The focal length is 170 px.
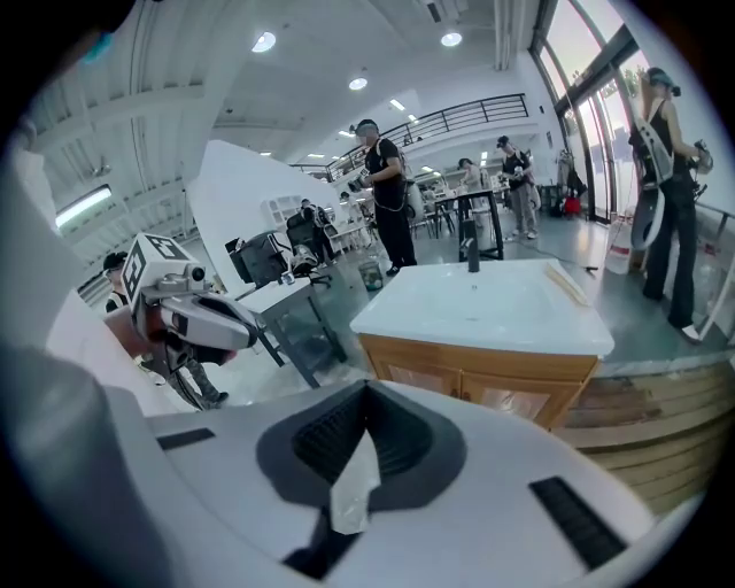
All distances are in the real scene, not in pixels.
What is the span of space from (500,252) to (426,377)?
5.650ft

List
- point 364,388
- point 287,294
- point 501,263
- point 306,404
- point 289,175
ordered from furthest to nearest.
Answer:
1. point 289,175
2. point 287,294
3. point 501,263
4. point 364,388
5. point 306,404

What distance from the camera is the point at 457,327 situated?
1.128 feet

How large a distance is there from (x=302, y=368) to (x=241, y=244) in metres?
2.251

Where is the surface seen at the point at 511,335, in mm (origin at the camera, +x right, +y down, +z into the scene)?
(271, 81, 272)

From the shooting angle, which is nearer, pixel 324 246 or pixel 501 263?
pixel 501 263

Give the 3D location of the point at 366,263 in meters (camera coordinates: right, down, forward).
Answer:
(-0.033, -0.325, 1.854)

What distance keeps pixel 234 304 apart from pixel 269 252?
252.6 cm

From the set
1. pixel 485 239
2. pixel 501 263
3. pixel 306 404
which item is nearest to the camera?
pixel 306 404

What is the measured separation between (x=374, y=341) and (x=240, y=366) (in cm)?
226.5

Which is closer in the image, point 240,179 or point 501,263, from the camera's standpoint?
point 501,263

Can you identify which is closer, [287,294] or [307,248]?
[287,294]

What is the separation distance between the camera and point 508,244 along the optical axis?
6.348 feet

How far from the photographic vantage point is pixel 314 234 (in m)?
2.319

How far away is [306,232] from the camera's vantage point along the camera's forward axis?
92.09 inches

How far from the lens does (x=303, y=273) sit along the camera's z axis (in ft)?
7.674

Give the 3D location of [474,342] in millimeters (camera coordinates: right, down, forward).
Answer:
(208, 98, 306)

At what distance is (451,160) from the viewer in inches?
154.82

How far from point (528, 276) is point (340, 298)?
1897mm

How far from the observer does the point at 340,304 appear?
1.959 meters

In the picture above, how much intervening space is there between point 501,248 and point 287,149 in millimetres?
5495

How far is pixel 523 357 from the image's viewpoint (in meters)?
0.254

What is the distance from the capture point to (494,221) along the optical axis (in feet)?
4.724
